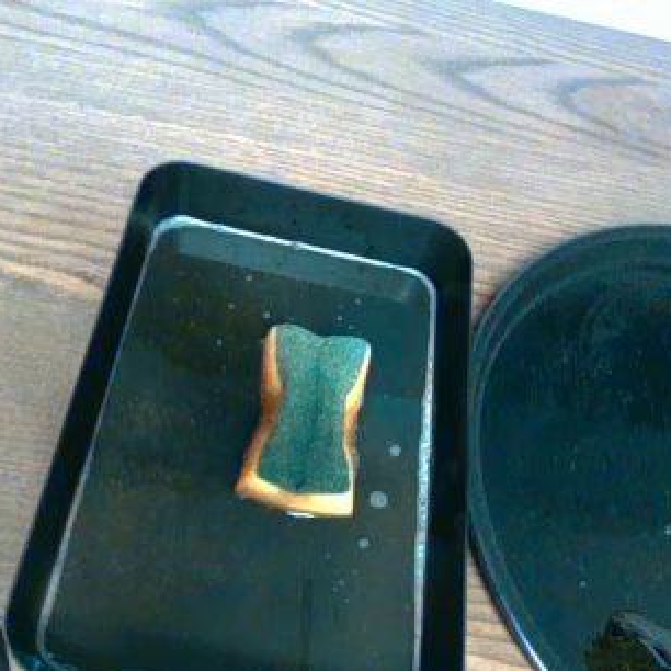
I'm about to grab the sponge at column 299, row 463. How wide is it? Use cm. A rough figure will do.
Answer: 5 cm.
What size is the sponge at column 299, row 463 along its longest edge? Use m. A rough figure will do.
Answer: 0.09 m.
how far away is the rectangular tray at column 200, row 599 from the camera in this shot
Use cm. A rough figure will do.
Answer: 32 cm.
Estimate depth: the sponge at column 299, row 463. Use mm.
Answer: 334 mm.
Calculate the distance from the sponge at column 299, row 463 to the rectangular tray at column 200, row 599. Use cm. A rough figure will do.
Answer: 8 cm.
